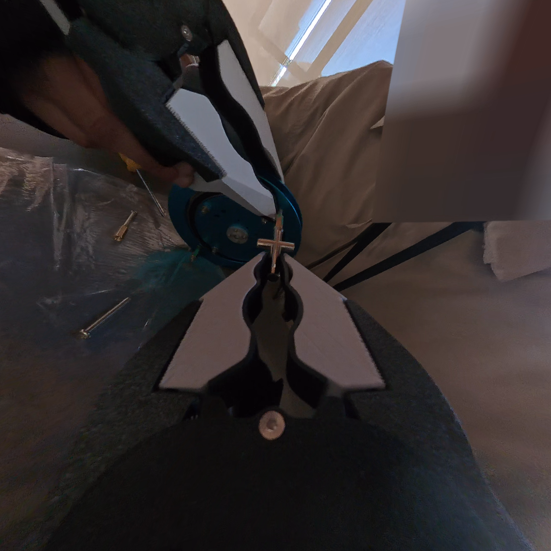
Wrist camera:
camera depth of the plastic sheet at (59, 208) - 6.7 in
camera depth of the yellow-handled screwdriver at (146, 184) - 10.2 in
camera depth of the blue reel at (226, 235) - 8.4 in
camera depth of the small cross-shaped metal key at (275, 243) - 6.0 in
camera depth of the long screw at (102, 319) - 5.6 in
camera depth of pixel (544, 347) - 7.5 in
